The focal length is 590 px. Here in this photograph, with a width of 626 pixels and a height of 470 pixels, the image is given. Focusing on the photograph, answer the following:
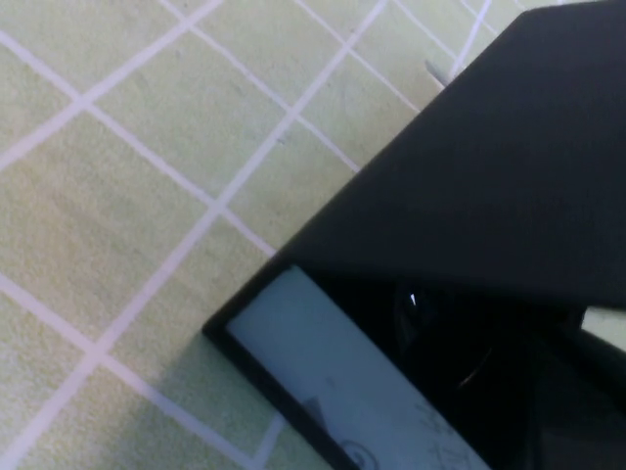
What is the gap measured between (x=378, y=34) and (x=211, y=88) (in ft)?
0.292

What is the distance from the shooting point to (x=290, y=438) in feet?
0.426

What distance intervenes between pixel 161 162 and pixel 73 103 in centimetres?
2.4

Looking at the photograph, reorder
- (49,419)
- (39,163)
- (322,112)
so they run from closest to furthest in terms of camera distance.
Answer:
(49,419) → (39,163) → (322,112)

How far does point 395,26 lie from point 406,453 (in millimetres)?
176

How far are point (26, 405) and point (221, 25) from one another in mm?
124

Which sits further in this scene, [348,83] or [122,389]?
[348,83]

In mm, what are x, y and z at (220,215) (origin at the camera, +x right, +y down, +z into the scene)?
(-22, -8, 147)

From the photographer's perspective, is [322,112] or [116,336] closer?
[116,336]

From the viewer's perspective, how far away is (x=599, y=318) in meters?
0.218

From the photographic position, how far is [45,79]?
139mm

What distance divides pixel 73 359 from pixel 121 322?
0.012 m

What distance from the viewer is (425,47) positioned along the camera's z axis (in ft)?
0.796

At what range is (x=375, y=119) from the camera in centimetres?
20.0

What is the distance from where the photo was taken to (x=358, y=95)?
20.2 centimetres

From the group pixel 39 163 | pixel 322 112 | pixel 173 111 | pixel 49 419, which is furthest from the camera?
pixel 322 112

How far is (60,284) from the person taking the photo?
119 millimetres

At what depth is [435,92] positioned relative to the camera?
23.0 centimetres

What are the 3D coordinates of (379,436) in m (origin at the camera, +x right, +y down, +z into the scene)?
(0.014, 0.038, 0.121)

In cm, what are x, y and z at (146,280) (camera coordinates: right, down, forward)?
(-3.5, 0.7, 12.9)

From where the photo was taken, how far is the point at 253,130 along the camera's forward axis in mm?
167

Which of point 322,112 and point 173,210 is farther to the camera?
point 322,112

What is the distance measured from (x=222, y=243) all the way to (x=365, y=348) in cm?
4.8
